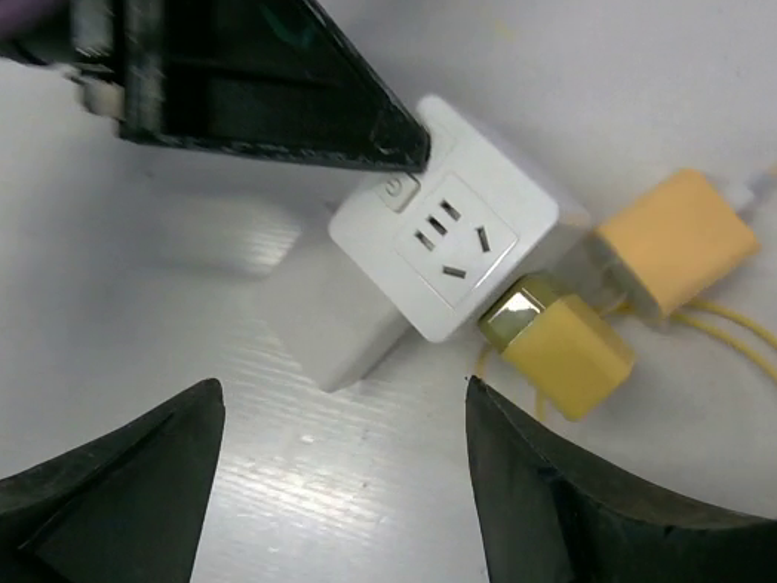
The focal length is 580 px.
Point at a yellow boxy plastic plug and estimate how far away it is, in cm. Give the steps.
Pixel: (543, 327)
Edges: (506, 292), (608, 394)
Apparent size = sqrt((608 - 506)**2 + (394 - 292)**2) = 144 px
Actual size ~ 4.2 cm
Depth = focal length * actual size / apparent size = 580 * 4.2 / 144 = 16.9 cm
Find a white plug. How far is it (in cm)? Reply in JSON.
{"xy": [444, 238], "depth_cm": 18.0}
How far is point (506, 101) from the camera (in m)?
0.26
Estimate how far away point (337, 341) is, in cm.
23.4
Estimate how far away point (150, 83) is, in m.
0.16
